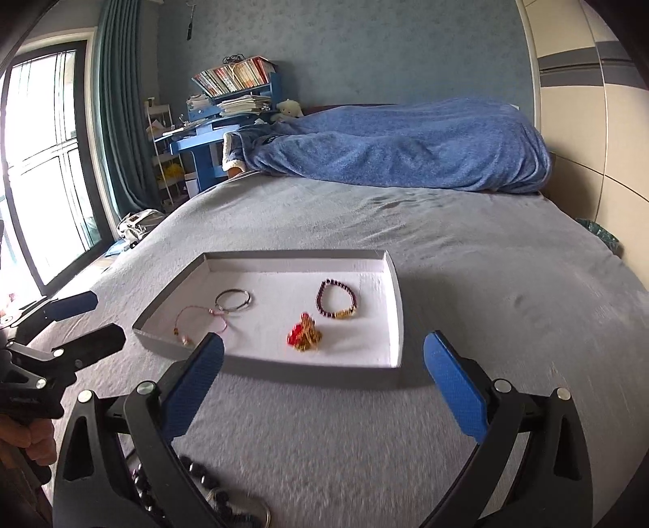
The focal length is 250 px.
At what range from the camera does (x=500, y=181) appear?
0.670 meters

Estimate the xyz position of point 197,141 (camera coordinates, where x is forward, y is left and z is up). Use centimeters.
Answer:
(137.2, 82.4, 83.3)

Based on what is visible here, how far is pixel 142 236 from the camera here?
50.27 inches

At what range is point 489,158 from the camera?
2.178ft

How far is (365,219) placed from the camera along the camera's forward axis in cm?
52.7

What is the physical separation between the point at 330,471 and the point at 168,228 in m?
0.659

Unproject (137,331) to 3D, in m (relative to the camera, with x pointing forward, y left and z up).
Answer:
(0.221, 0.209, -0.073)

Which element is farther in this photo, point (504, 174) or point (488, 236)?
point (504, 174)

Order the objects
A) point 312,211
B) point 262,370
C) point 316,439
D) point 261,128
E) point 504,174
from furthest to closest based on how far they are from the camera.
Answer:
point 261,128 → point 504,174 → point 312,211 → point 262,370 → point 316,439

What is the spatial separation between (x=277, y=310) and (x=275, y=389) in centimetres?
11.2

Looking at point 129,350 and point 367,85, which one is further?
point 367,85

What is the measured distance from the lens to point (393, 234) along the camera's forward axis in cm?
46.7

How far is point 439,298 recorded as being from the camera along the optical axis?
294mm

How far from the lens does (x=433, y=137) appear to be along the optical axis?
2.685 feet

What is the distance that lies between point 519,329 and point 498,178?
2.283ft

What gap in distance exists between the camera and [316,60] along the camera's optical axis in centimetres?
130.0

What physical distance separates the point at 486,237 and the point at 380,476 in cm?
47.3

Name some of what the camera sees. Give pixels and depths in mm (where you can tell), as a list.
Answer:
- black bead bracelet (209, 481)
- pink cord bracelet (199, 319)
- silver bangle (232, 299)
- shallow white tray (396, 309): 239 mm
- dark purple bead bracelet (337, 299)
